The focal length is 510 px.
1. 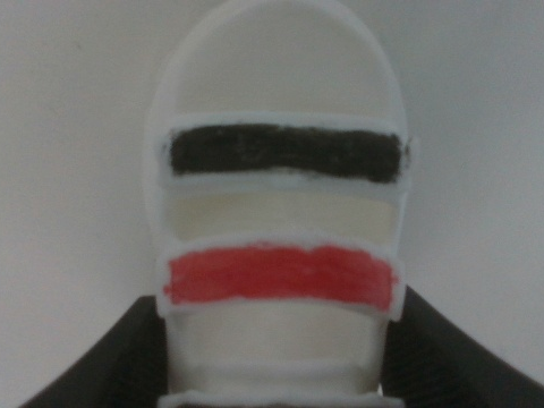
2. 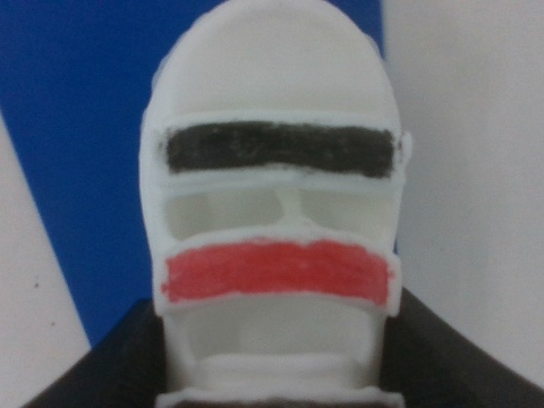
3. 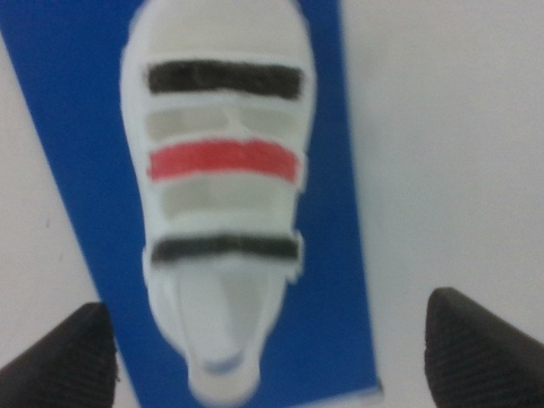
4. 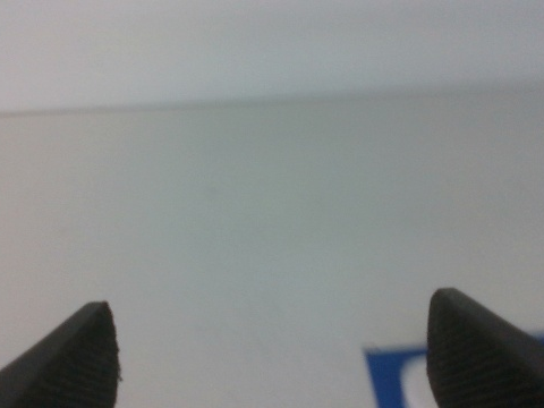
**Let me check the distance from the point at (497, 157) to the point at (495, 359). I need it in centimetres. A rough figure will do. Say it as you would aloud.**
fifty-four centimetres

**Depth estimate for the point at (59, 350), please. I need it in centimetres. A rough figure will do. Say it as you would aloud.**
nine centimetres

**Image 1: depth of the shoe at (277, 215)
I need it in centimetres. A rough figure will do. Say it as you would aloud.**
eight centimetres

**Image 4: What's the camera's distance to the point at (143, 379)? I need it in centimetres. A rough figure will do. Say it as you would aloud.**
forty-two centimetres

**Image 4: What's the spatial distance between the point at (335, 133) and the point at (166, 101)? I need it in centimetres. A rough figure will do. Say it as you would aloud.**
twenty centimetres

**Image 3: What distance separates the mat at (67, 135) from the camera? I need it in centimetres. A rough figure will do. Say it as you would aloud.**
sixteen centimetres

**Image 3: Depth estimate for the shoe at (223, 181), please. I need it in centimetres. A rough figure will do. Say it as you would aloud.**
twelve centimetres

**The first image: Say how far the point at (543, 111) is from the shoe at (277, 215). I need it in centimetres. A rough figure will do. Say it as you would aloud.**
seven centimetres

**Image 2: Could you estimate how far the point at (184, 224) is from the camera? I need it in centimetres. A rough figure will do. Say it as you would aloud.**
nine centimetres

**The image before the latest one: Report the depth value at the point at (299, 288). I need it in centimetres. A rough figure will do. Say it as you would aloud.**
twenty centimetres

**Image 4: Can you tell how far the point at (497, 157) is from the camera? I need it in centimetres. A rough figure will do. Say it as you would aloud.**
fifty-eight centimetres

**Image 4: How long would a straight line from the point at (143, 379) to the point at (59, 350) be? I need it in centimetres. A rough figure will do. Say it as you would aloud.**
thirty-six centimetres

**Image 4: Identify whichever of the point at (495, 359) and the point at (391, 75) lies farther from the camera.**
the point at (391, 75)

